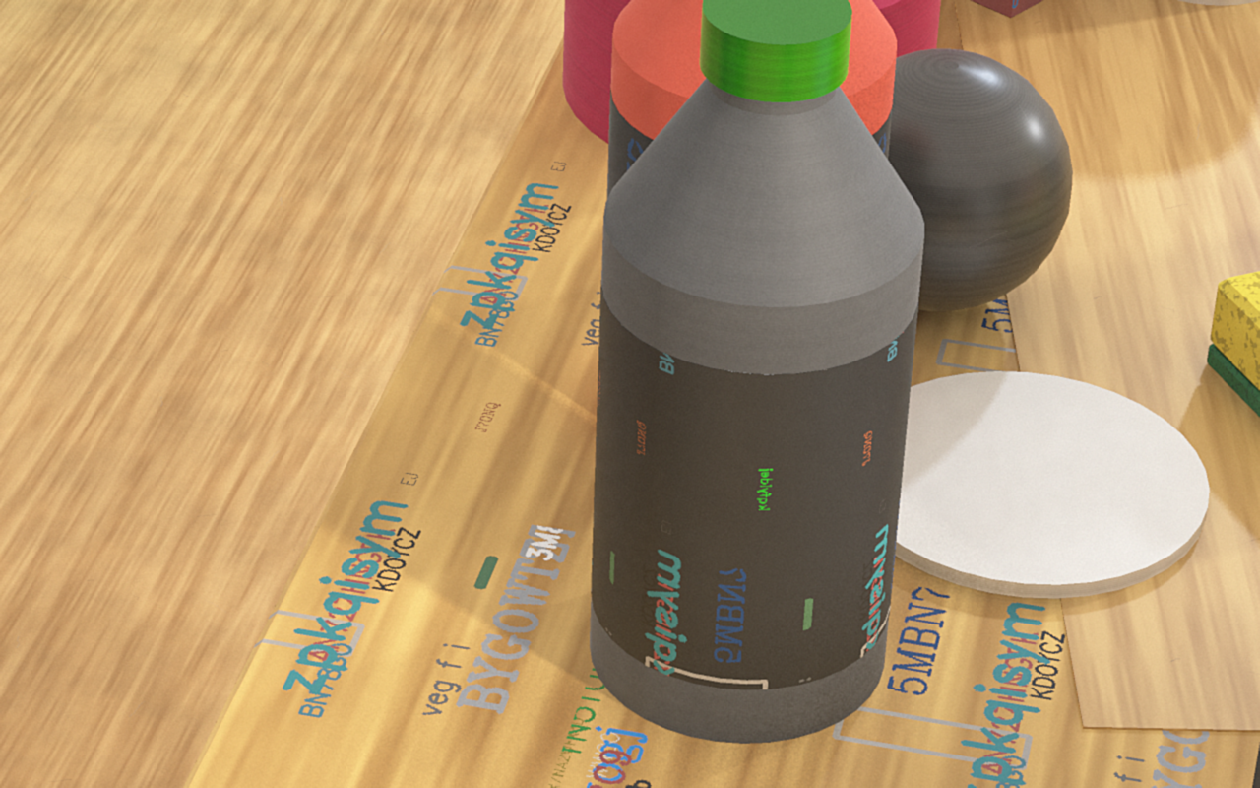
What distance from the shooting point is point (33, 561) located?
2.060 metres

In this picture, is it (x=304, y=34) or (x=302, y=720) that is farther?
(x=304, y=34)

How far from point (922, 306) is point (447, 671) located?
0.180 m

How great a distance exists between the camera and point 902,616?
0.808m

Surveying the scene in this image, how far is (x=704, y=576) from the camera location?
0.745m

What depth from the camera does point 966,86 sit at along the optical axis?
2.880 ft

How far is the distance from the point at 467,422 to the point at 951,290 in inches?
4.96

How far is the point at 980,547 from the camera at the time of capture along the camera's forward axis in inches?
32.41

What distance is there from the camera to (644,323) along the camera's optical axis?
0.721 meters

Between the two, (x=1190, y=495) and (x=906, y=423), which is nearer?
(x=906, y=423)

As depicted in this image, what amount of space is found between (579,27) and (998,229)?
0.157 m

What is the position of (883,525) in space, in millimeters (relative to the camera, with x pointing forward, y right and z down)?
(756, 54, 28)

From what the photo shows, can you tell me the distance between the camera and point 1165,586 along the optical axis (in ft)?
2.689

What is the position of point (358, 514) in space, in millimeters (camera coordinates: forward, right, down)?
(834, -64, 28)

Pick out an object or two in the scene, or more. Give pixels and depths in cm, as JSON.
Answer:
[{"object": "bottle", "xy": [753, 391], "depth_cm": 71.7}]

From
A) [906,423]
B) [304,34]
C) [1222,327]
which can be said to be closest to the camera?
[906,423]

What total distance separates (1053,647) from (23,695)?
124.1cm

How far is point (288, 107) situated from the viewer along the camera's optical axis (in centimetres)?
250.5
